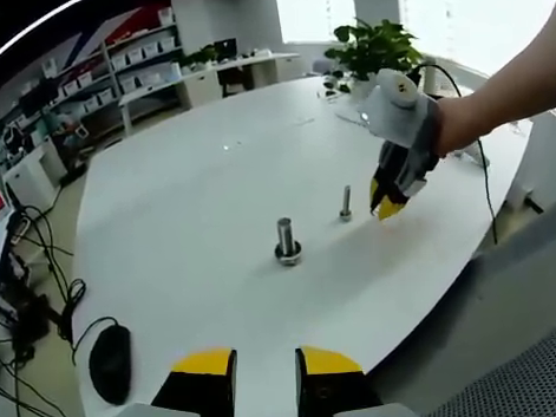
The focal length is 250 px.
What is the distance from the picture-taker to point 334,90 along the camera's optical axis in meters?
0.868

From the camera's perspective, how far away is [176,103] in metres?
4.260

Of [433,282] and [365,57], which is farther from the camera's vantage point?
[365,57]

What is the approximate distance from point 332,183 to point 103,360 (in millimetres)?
479

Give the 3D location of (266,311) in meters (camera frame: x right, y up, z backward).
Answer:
(-0.014, -0.126, -0.290)

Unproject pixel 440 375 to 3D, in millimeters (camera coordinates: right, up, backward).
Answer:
(199, -185, -199)

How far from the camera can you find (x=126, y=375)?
215mm

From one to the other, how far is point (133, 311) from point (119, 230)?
0.219 meters

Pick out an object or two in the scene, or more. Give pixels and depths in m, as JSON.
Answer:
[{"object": "thin stud", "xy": [346, 203], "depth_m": 0.383}, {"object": "potted plant", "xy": [377, 52], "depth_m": 0.773}, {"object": "thick bolt", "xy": [286, 240], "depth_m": 0.319}, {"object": "black mouse", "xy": [110, 360], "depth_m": 0.215}]

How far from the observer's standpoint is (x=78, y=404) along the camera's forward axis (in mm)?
672

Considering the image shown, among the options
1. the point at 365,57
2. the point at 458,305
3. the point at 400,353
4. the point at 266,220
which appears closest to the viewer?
the point at 400,353

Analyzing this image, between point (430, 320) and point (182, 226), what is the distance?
1.403 feet

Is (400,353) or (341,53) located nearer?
(400,353)

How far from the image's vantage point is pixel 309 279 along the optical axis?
1.048 ft

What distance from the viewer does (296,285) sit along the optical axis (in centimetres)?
31.4

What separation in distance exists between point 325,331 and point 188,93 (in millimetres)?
2935

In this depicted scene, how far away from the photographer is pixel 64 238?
5.751ft

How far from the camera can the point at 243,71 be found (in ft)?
10.683
